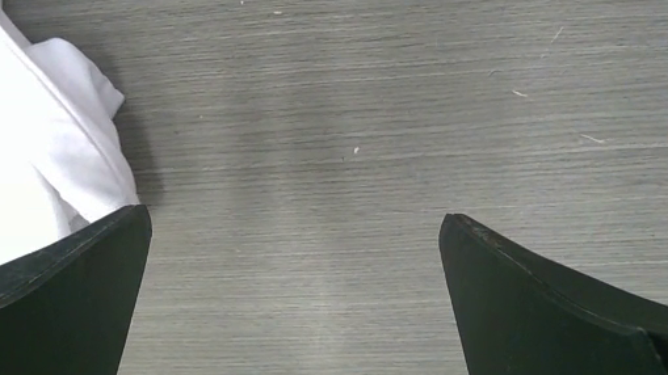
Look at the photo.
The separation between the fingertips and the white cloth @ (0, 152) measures 18.5 cm.
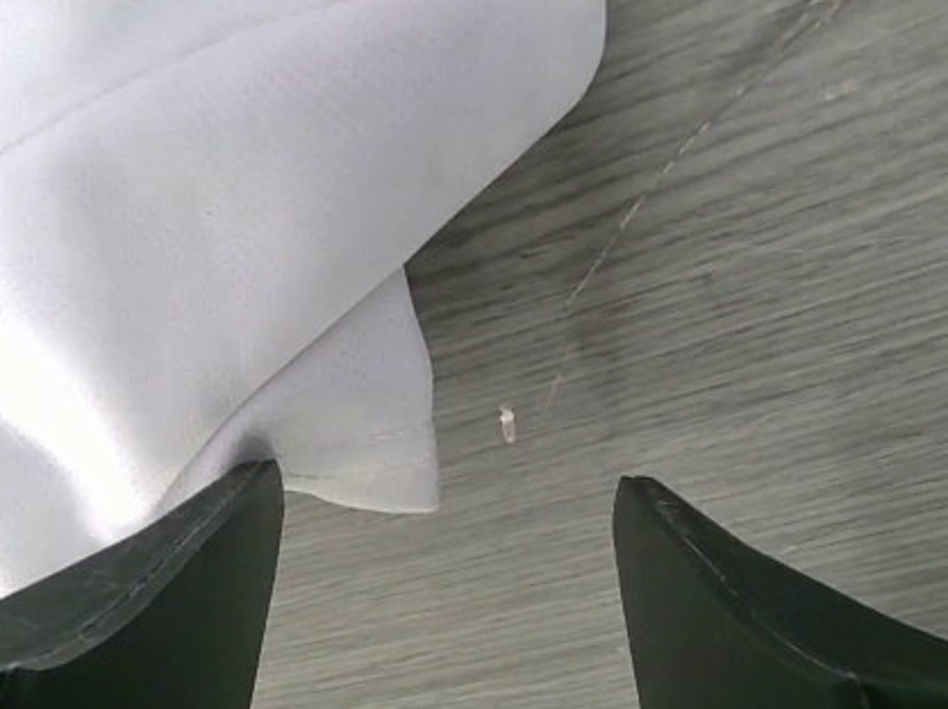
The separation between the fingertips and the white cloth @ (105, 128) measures 7.8 cm.
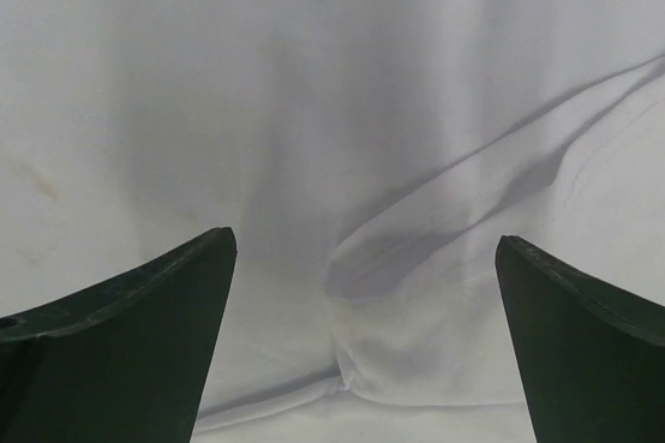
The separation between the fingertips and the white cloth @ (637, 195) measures 10.8 cm.
